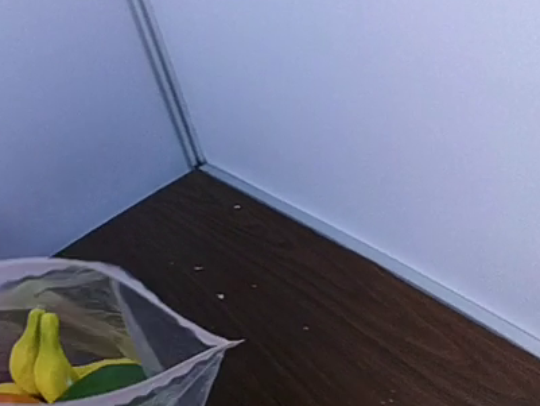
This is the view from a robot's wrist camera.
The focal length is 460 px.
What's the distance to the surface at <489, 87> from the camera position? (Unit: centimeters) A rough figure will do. 38cm.
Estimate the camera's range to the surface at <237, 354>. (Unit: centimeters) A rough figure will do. 53cm.
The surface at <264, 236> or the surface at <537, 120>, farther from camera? The surface at <264, 236>.
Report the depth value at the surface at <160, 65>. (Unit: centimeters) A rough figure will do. 87cm.
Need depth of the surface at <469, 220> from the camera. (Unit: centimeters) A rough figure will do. 47cm.
